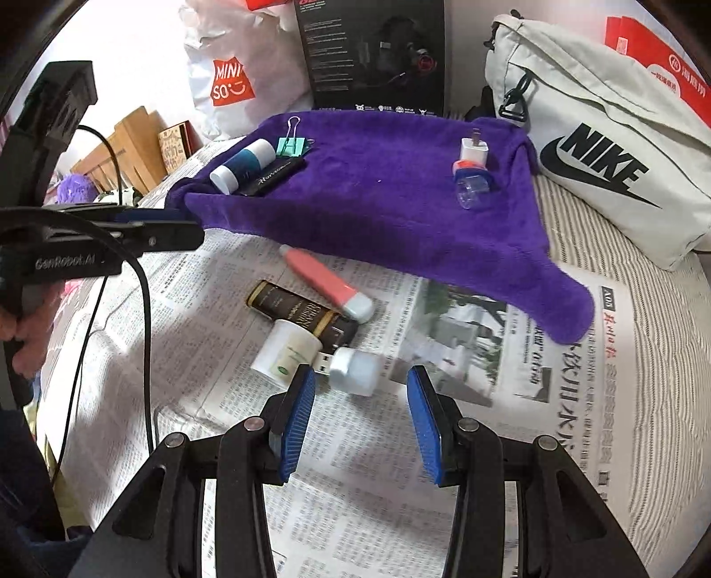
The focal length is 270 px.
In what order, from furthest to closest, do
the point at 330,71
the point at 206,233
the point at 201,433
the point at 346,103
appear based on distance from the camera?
the point at 346,103
the point at 330,71
the point at 206,233
the point at 201,433

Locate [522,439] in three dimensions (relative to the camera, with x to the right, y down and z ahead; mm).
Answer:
(86, 73, 115)

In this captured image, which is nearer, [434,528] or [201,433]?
[434,528]

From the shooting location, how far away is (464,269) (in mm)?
158

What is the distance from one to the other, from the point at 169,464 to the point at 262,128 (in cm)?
38.8

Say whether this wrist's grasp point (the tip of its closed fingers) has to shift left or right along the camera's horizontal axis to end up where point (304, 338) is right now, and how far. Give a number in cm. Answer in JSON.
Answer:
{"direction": "left", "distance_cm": 3.0}

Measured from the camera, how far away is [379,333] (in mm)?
162

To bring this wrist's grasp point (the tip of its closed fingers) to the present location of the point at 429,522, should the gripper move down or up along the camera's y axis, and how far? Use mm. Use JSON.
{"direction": "down", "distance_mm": 66}

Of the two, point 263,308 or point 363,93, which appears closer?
point 263,308

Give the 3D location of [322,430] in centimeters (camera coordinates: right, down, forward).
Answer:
(-2.0, 6.6, 13.2)

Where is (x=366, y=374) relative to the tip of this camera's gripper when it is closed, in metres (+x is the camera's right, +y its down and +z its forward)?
(0.001, -0.002, -0.001)

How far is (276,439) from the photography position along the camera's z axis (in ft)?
0.225

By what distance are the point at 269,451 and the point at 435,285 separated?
14.3 cm

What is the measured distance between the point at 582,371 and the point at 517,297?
2.66 inches

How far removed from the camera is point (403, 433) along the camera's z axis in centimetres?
12.8

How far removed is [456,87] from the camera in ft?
1.062

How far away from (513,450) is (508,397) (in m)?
0.075

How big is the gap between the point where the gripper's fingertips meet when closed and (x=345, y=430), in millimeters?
31

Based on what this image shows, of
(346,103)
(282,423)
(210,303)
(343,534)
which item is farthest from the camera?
(346,103)

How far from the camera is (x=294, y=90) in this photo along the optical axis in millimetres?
329

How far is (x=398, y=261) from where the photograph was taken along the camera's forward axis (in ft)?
0.583

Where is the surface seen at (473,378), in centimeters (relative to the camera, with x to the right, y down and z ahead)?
(6.3, 4.2, 14.0)

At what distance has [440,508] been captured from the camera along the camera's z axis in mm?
98

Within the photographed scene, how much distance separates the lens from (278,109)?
1.132ft

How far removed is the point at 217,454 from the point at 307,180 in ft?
0.835

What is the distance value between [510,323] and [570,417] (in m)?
0.073

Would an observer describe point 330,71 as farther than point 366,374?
Yes
